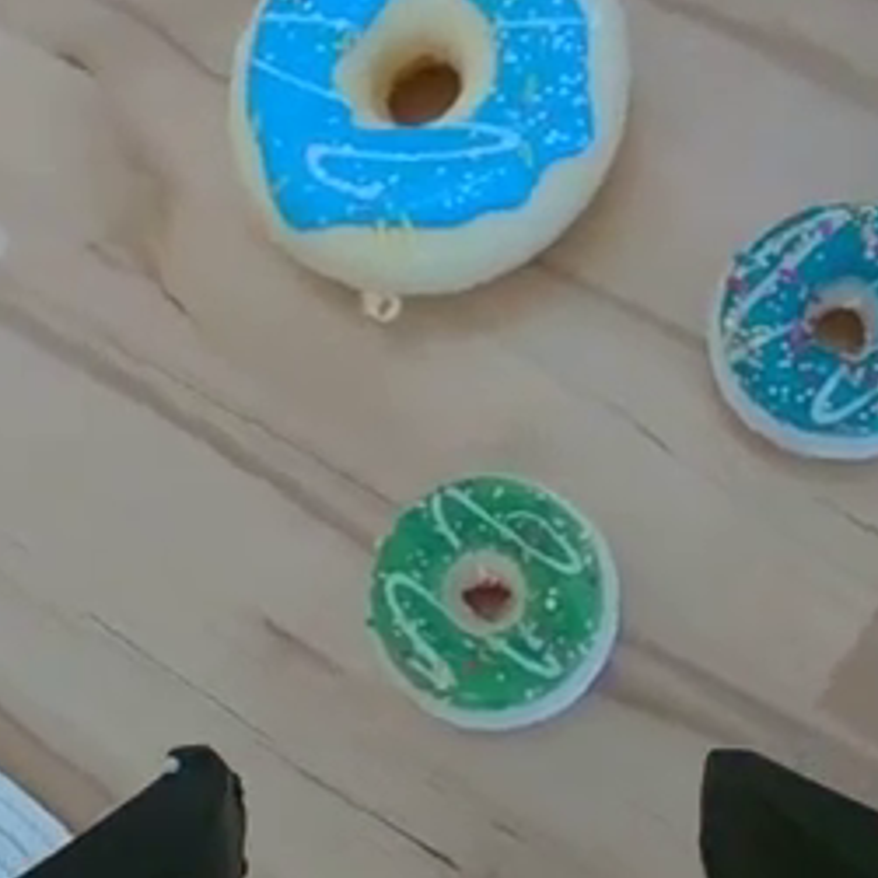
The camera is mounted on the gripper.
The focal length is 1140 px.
Sliding the larger blue donut at [351, 173] over to the tiny green donut at [491, 571] would move it in the image in this vertical direction: down.
Left/right direction to push the tiny green donut at [491, 571] to the larger blue donut at [351, 173]: left.
In this shot, the vertical image direction of the tiny green donut at [491, 571] with respect to the tiny blue donut at [848, 341] is down.
